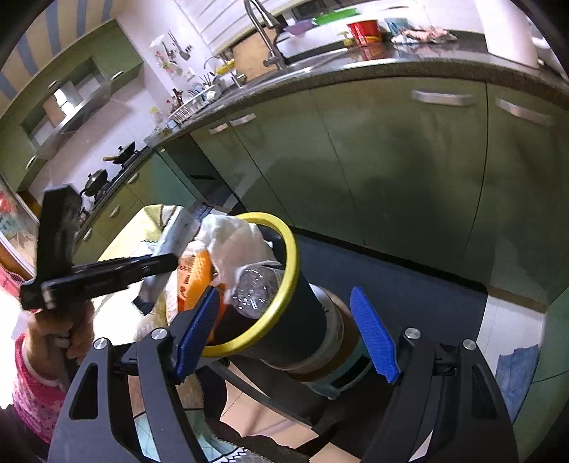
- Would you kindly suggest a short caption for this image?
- Gripper beside an open kitchen bin
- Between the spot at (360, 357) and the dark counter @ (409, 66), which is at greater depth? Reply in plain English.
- The spot at (360, 357).
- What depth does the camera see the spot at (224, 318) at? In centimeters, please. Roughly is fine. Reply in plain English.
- It's 25 cm away.
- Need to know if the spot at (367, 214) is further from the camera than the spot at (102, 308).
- yes
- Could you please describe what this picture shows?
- A tilted view of a kitchen with green cabinets under a dark countertop, where a gripper with dark fingers is near an open, round-rimmed bin holding rubbish, and a person at the left holds another dark gripper-like device.
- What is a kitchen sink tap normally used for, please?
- It is used to supply water for washing and filling things.
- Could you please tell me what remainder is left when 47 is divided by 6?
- 5
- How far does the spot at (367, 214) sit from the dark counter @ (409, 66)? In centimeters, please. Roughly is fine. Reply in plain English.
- It comes to 52 cm.
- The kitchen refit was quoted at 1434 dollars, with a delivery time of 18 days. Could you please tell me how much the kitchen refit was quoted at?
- 1434 dollars
